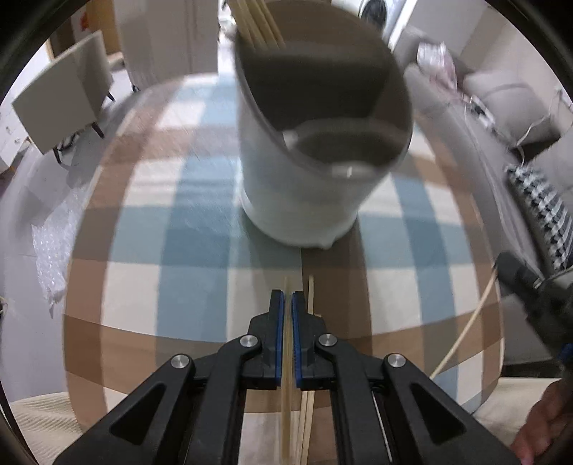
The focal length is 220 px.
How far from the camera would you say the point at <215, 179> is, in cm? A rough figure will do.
22 centimetres
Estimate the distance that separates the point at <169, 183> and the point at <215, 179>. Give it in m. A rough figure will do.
0.05 metres
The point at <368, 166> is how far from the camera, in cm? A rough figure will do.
12 centimetres
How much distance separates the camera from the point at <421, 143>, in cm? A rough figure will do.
31 centimetres
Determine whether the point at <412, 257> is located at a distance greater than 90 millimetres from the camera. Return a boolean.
true
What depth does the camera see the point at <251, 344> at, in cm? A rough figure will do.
7 centimetres
